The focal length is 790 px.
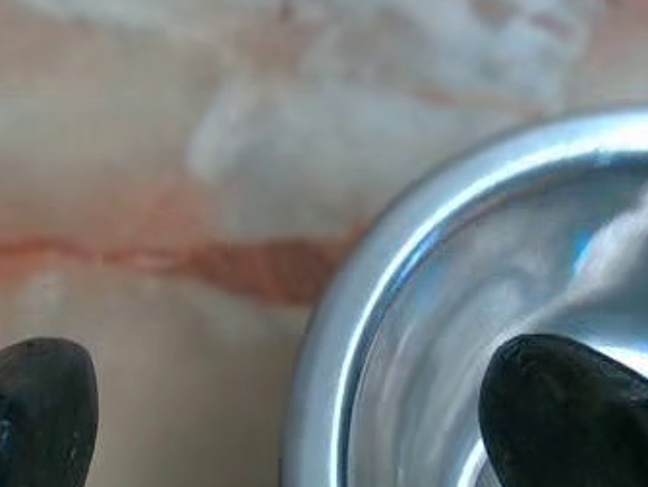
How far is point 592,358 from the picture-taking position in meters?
0.091

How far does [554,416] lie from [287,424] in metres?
0.034

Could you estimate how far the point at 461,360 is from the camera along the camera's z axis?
0.459 ft

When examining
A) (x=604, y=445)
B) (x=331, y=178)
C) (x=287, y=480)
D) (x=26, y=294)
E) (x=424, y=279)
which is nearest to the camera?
(x=604, y=445)

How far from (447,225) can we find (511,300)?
0.026 m

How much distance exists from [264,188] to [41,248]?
0.049m

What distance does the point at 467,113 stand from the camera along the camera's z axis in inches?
7.55

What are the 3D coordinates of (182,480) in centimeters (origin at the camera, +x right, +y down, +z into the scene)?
(-2.4, 4.0, 13.0)

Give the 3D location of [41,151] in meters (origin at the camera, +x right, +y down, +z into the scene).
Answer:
(-0.063, -0.021, 0.172)

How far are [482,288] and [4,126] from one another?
4.40 inches

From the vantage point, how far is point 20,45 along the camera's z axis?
0.624 feet

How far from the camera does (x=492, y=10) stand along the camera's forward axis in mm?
214

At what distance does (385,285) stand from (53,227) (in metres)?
0.080

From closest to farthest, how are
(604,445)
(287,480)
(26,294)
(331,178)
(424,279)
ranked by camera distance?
(604,445) < (287,480) < (424,279) < (26,294) < (331,178)

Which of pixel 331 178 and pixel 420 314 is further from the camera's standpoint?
pixel 331 178

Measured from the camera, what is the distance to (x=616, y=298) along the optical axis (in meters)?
0.148

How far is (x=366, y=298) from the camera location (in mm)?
113

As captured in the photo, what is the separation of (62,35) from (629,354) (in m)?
0.147

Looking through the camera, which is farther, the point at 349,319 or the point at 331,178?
the point at 331,178

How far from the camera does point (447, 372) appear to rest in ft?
0.455

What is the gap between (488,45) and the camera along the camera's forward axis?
207 mm

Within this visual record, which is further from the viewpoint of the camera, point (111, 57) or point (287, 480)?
point (111, 57)

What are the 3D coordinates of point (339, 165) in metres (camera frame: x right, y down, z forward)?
(0.003, -0.017, 0.179)
